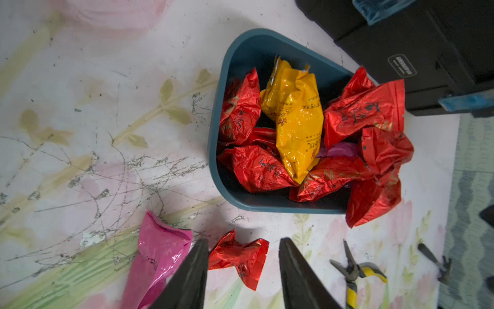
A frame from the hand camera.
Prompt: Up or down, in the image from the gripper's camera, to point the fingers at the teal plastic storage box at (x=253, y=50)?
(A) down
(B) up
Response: B

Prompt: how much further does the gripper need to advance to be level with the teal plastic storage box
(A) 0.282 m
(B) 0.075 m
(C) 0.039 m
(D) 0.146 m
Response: D

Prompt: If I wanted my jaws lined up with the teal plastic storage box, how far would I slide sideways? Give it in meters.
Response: Right: 0.010 m

